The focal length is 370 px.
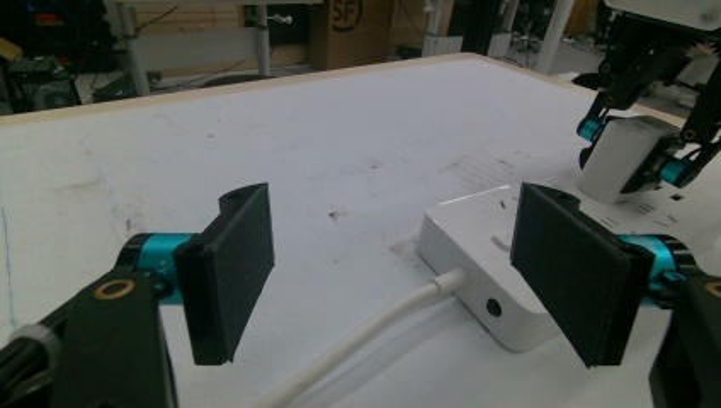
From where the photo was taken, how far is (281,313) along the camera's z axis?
186 mm

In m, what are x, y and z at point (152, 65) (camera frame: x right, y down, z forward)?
(-0.915, -0.609, 1.607)

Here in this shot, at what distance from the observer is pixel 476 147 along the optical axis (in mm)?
364

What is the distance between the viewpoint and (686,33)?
213 mm

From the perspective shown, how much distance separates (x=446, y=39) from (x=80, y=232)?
2.273 meters

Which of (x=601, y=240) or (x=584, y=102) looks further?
(x=584, y=102)

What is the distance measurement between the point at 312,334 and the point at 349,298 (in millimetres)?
29

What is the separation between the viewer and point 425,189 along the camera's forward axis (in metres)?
0.292

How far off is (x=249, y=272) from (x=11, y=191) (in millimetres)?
258

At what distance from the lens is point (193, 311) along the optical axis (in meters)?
0.072

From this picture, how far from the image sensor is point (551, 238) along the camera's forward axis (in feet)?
0.299

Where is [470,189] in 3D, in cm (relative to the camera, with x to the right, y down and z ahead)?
(8.8, -1.2, 29.8)

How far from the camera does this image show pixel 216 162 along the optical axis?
29.6 centimetres

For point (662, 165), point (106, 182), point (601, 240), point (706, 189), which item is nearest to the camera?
point (601, 240)

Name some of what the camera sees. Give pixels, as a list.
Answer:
- white cable (361, 332)

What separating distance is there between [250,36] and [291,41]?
2.627 feet

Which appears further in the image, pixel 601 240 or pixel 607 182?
pixel 607 182

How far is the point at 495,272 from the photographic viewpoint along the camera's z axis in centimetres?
18.0
